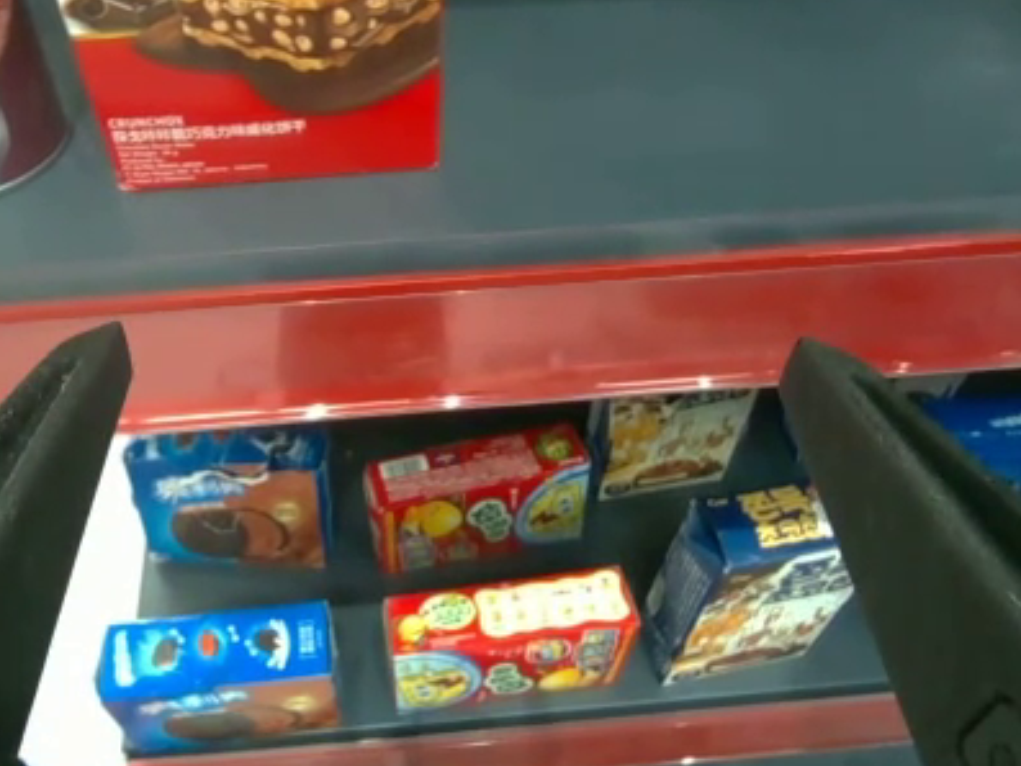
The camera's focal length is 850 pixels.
How wide is the red wafer box at pixel <471, 499>, so I know how far to open the claw, in millimetres? Digits only.

71

closest to cam between the grey shelf board at pixel <711, 119> and the red wafer box at pixel <471, 499>?

grey shelf board

